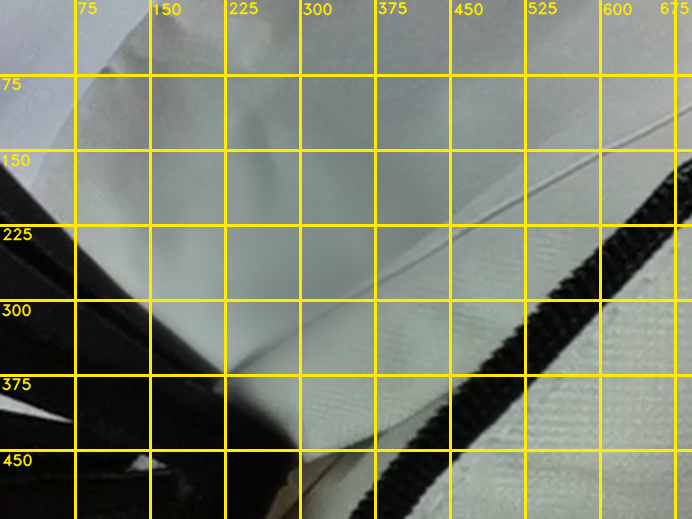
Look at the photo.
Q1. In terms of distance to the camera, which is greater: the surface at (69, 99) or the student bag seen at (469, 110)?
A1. the surface at (69, 99)

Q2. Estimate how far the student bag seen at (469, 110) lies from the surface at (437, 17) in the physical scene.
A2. about 3.1cm

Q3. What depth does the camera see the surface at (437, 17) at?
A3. about 21.6cm

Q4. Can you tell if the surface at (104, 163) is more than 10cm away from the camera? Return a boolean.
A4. true

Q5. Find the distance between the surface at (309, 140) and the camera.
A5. about 22.9cm

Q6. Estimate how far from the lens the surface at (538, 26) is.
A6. about 20.4cm

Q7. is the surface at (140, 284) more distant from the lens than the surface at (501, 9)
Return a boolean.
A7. true

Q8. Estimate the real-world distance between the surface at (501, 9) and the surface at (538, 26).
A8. about 1.2cm

